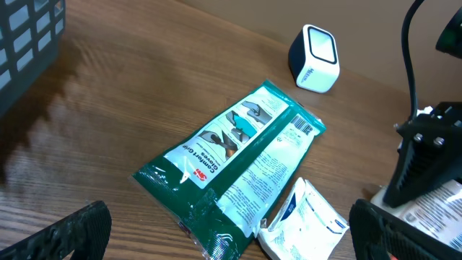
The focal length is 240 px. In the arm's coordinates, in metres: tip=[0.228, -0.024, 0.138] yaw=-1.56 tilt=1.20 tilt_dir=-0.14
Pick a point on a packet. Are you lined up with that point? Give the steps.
Packet: pixel (215, 179)
Going straight down, the gripper lands: below the image
Gap right in the image ~ 0.037 m
Gap up in the image ~ 0.099 m
Image right, in the arm's axes = (cos(yaw), sin(yaw)) = (cos(-1.56), sin(-1.56)) = (0.011, -1.000)
Image up, in the arm's axes = (-sin(yaw), cos(yaw)) = (1.000, 0.011)
Move = gap right * image right + gap up * image up = 0.037 * (0.011, -1.000) + 0.099 * (1.000, 0.011) = (0.099, -0.036) m
Target = tip + move = (0.228, -0.024) + (0.099, -0.036) = (0.327, -0.060) m
Distance to move = sqrt(0.099**2 + (-0.036)**2) = 0.105 m
Lined up (within 0.02 m)? 0.105 >= 0.02, so no
